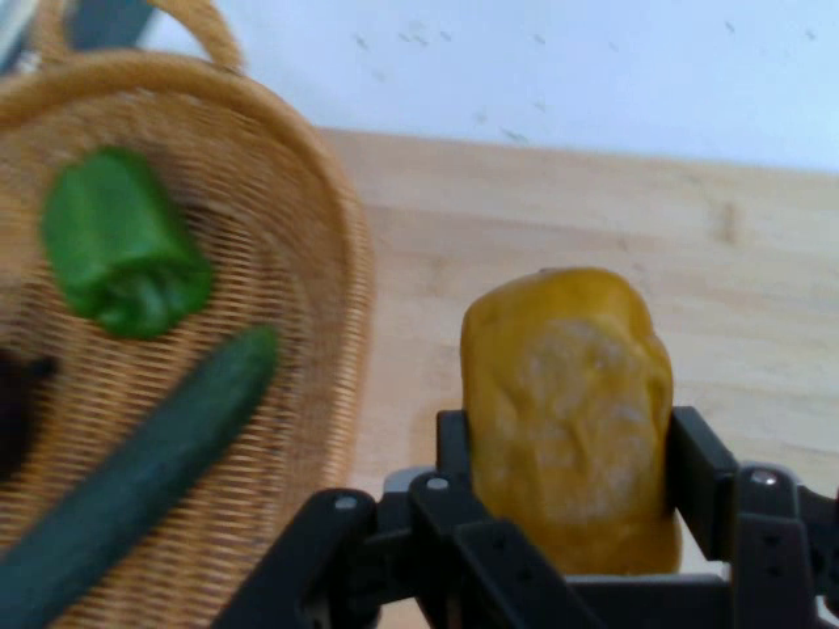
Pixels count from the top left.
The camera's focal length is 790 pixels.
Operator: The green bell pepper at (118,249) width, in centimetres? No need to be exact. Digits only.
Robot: 6
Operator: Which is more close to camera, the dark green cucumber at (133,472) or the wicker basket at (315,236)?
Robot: dark green cucumber
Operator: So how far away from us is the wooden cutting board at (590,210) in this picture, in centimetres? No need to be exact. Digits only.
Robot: 41
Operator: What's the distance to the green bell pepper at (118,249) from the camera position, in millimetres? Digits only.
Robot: 361
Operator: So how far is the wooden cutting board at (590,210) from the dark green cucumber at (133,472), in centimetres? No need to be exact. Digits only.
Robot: 25
